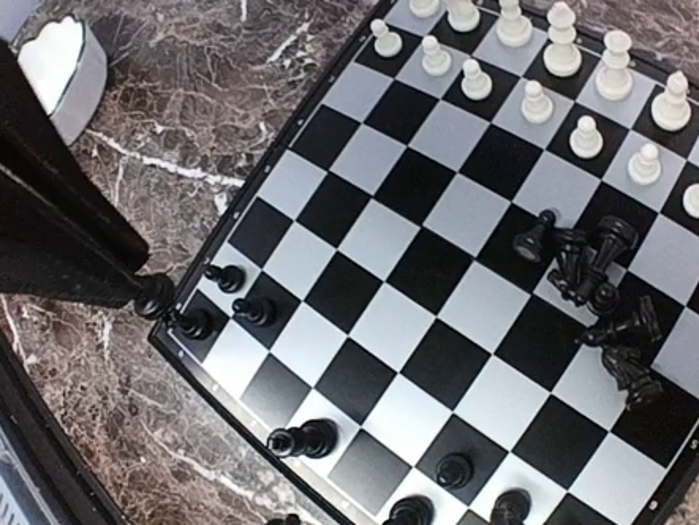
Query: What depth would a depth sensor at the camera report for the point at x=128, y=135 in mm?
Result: About 390 mm
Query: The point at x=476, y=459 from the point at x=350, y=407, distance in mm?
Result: About 65 mm
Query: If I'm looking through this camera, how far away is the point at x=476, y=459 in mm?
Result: About 225 mm
